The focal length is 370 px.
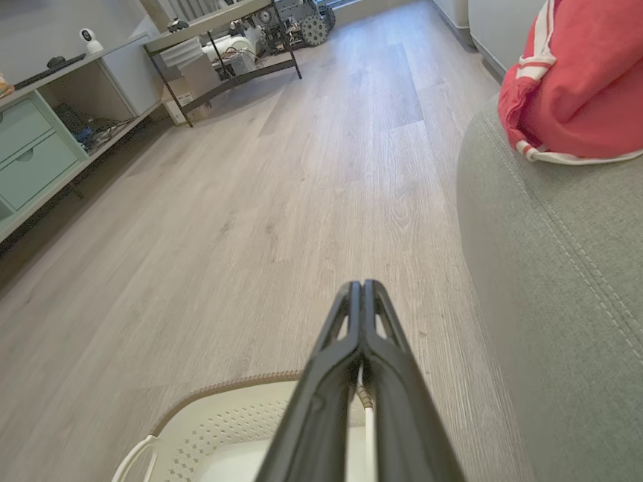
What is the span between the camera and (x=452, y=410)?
52.5 cm

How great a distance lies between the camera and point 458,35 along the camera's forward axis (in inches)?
67.01

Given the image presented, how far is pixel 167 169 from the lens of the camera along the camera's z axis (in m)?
1.852

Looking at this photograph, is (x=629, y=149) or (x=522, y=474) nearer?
(x=629, y=149)

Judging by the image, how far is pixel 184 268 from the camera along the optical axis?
3.597 ft

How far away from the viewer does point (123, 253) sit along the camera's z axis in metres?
1.324

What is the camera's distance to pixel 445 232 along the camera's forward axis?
80.8 centimetres

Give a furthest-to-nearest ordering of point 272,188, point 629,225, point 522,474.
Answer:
point 272,188 → point 522,474 → point 629,225

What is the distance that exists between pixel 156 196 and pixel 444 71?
4.426 ft

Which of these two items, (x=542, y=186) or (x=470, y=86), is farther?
(x=470, y=86)

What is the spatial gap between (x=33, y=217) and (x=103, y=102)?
70.5 centimetres

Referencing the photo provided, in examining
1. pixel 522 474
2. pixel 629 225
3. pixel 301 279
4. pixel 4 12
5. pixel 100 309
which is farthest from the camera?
pixel 4 12

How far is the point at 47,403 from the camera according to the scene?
34.72 inches

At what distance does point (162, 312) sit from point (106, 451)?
33.3 cm

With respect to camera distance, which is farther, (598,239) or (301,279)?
(301,279)

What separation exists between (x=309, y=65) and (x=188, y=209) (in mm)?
1634

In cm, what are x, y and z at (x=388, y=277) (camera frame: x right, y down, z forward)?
(13.9, 7.8, 76.5)

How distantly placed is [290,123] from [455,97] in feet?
2.495

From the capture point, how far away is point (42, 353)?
1.050 meters

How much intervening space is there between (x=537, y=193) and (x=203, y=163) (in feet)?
5.382

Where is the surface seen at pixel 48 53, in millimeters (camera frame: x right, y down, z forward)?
(-1505, -1043, 2160)

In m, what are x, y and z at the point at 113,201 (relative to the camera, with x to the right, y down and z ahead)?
(-0.936, -0.180, 1.783)

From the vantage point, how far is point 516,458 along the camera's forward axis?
0.450 metres
